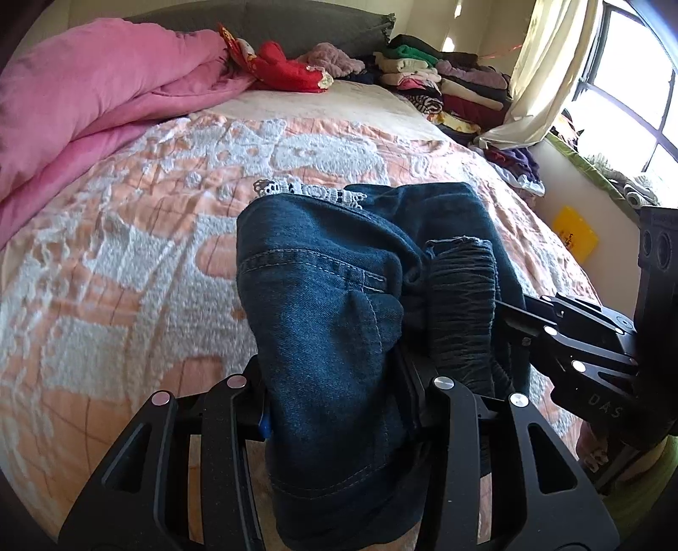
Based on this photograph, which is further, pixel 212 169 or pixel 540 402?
pixel 212 169

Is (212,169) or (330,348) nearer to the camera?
(330,348)

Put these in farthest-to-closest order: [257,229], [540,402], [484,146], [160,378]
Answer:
1. [484,146]
2. [540,402]
3. [160,378]
4. [257,229]

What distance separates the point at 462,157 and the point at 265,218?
2.165 feet

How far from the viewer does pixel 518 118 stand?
118.4 cm

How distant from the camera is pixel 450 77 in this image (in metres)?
1.243

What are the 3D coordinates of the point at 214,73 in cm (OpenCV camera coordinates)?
(-42.6, -67.8, 63.4)

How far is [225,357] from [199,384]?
0.028m

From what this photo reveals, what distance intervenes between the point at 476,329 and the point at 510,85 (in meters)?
2.113

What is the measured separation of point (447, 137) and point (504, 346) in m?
0.886

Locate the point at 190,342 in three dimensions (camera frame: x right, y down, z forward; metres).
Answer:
(-0.107, 0.052, 0.163)

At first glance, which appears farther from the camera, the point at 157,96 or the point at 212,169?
the point at 157,96

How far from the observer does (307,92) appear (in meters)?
0.810

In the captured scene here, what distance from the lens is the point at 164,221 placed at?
0.225 metres

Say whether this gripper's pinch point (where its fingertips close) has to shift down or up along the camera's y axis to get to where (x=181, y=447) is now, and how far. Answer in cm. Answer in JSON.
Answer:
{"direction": "down", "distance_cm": 2.0}

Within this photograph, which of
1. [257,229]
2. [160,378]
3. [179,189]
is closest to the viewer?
[257,229]

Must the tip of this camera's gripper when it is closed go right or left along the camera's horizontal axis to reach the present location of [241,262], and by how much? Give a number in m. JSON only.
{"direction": "left", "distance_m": 0.040}

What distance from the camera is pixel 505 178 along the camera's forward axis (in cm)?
116.8

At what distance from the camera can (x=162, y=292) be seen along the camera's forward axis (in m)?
0.182

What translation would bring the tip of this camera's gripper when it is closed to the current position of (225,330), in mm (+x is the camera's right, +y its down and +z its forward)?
(-83, 9, 46)

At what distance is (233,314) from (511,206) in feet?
1.798

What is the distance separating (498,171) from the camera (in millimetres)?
1179

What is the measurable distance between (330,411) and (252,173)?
31.3 cm

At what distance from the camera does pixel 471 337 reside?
10.6 cm

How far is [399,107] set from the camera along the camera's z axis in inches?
36.82

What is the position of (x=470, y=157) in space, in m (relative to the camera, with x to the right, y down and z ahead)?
(0.371, -0.318, 0.618)

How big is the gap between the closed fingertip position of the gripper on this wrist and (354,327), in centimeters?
3.7
